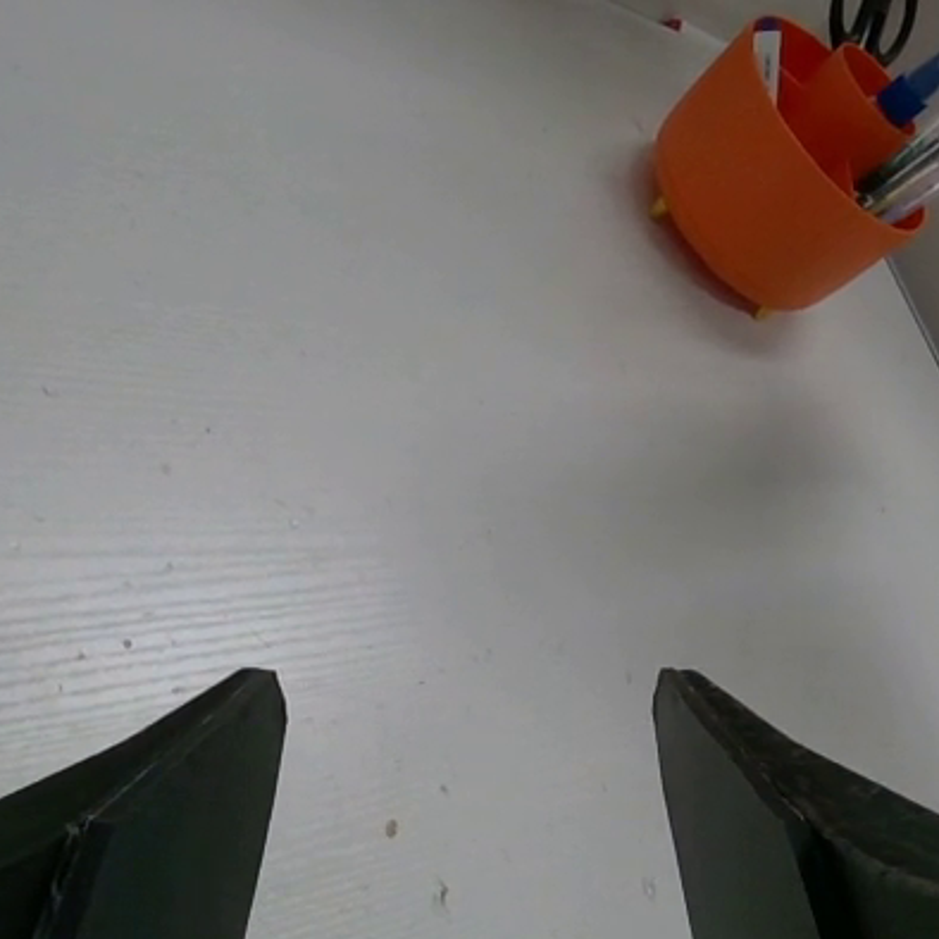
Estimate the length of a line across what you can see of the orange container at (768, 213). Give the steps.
Real size ≈ 13.7 cm
Opposite edges: (715, 62), (854, 275)
Size in pixels = √((854 - 715)² + (275 - 62)²) = 254 px
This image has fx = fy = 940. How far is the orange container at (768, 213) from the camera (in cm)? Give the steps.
Depth = focal length × real size / size in pixels = 940 × 13.7 / 254 = 50.7 cm
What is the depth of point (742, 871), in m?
0.10
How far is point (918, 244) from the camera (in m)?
0.78
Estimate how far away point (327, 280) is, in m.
0.37
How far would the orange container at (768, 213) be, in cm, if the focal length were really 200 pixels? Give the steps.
Depth = focal length × real size / size in pixels = 200 × 13.7 / 254 = 10.8 cm
